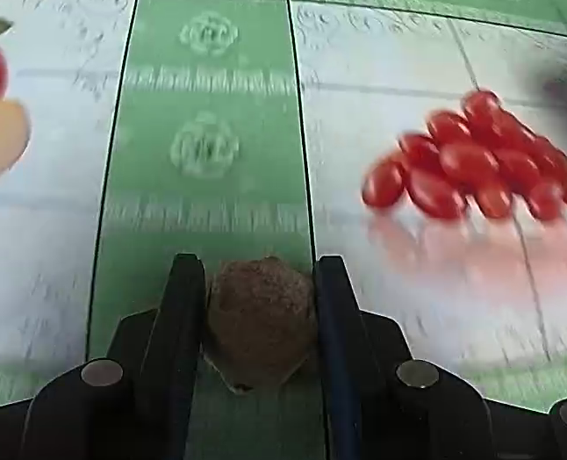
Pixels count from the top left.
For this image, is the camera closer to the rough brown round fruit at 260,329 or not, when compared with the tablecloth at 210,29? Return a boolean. True
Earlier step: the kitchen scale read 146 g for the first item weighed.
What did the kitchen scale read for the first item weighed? The scale read 146 g.
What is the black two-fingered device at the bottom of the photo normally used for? Gripping and picking up objects
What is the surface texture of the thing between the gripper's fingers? Rough
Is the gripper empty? No, it's holding something.
